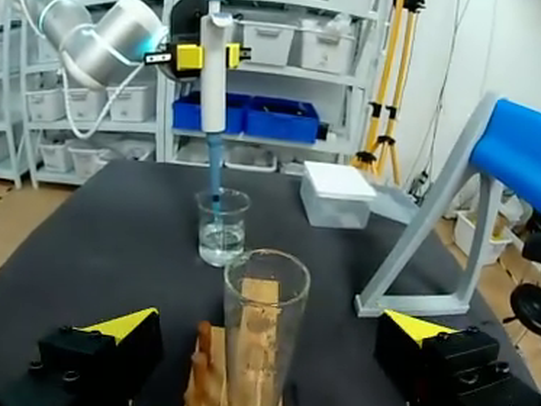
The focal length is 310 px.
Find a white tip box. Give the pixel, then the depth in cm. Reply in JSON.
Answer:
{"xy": [341, 195], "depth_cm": 47.1}

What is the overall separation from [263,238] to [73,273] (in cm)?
27.2

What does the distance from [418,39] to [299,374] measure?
8.110ft

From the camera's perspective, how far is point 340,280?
1.257 ft

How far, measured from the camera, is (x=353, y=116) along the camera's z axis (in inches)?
81.49

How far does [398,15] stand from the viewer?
1278 mm

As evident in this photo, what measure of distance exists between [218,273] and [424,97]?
94.07 inches

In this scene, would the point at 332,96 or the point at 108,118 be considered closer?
the point at 108,118

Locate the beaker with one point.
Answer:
(224, 229)

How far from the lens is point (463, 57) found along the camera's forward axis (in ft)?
6.497

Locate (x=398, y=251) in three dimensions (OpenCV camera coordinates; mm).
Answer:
(133, 50, 297)

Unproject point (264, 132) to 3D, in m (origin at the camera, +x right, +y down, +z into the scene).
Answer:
(-0.033, -0.397, 1.697)

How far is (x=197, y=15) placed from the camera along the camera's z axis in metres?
0.327

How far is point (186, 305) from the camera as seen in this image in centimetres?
31.5

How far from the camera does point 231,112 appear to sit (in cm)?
163.9

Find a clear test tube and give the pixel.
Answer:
[266, 348]

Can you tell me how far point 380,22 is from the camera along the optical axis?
140.7 cm

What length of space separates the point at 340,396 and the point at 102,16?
2.566m

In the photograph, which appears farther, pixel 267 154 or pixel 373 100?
pixel 267 154
